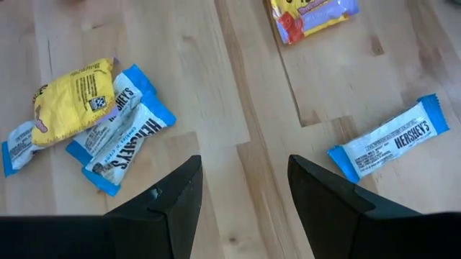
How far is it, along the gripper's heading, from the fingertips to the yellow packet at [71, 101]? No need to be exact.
Around 8 cm.
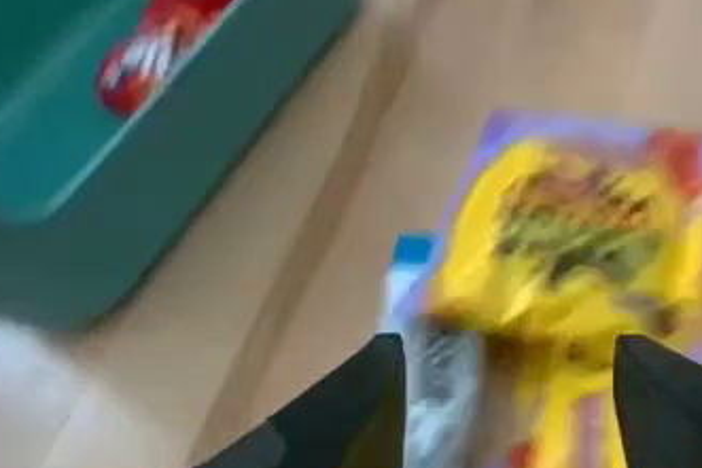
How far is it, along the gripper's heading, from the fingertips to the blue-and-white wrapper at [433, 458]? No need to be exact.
Around 3 cm.
